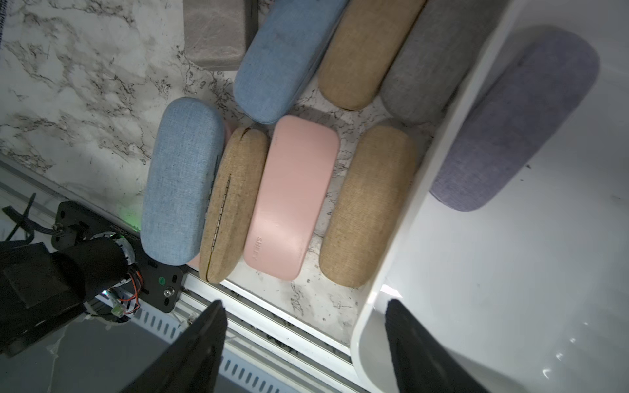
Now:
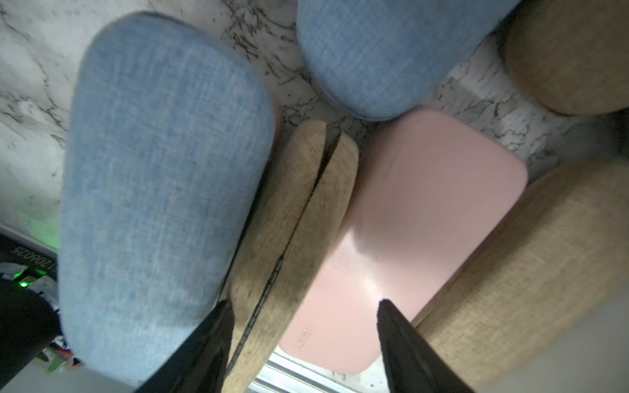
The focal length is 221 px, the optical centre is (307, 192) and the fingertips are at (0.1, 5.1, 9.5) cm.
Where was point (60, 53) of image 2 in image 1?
[149, 122]
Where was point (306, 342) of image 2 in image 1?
[258, 252]
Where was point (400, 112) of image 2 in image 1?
[276, 118]
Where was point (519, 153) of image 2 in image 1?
[354, 133]
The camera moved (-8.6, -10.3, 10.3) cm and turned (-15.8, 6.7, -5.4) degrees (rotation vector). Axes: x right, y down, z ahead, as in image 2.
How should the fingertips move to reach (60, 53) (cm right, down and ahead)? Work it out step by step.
In image 1: (149, 122)
Lens distortion: small, but non-square pixels can throw off triangulation
Depth by eye ≈ 11.5 cm
Right of the camera ≈ -13.0 cm
Down from the camera ≈ -6.8 cm
Offset = (right, down, depth) - fingertips = (-13.0, -6.8, 11.5) - (0.1, 5.1, 9.5) = (-13.1, -11.9, 2.0) cm
If I closed now, would that point be between the fingertips? no
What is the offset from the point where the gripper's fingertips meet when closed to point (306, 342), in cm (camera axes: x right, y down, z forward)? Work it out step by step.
In image 1: (258, 252)
Lens distortion: small
Without the rotation = (258, 252) rotated by (15.8, -6.7, 5.4) degrees = (229, 185)
Parallax in y = 185 - 342 = -157 px
Pixels from centre = 185 - 192 = -7 px
Depth = (focal length · move down - pixels from centre · move ahead) / parallax = (221 · (-10.3) - (-7) · 10.3) / (-157) = (-2276.3 - (-72.1)) / (-157) = -2204.2 / (-157) = 14.0 cm
Right of the camera ≈ -0.1 cm
Down from the camera ≈ 8.9 cm
Offset = (right, down, depth) - fingertips = (-0.1, 8.9, 14.0) - (0.1, 5.1, 9.5) = (-0.2, 3.8, 4.5) cm
If I closed now, would that point be between the fingertips? no
